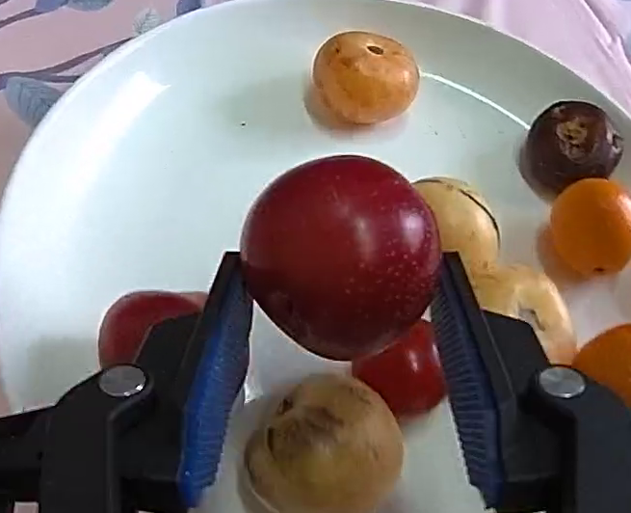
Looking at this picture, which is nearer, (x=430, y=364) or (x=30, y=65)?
(x=430, y=364)

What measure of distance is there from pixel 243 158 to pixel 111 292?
0.076 metres

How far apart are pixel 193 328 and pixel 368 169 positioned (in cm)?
4.4

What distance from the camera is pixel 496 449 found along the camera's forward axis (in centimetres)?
7.5

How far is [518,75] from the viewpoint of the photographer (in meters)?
0.249

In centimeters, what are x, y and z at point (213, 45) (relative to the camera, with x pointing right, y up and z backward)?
(-4.3, 8.5, -23.0)

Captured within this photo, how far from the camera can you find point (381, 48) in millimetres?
229

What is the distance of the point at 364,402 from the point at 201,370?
66 mm

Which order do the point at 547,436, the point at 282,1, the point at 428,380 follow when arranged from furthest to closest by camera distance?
1. the point at 282,1
2. the point at 428,380
3. the point at 547,436

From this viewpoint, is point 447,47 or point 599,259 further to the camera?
point 447,47

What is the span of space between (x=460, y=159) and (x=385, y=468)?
0.145 metres

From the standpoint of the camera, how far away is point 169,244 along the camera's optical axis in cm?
20.1

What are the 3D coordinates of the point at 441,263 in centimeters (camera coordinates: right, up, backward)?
(2.4, -0.2, -11.4)

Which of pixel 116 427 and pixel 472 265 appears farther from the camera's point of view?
pixel 472 265

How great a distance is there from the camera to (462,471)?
17.3cm

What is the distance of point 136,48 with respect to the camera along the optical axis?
0.687 feet

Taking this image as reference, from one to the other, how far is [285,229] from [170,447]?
1.73 inches

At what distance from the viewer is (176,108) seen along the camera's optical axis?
0.221 meters

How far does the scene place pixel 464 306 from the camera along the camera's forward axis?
0.330 feet

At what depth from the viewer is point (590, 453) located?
0.221 feet

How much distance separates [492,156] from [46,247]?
180 millimetres

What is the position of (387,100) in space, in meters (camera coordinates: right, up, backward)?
(0.028, 0.061, -0.225)

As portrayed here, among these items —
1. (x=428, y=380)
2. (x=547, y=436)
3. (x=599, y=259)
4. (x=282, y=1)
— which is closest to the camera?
(x=547, y=436)
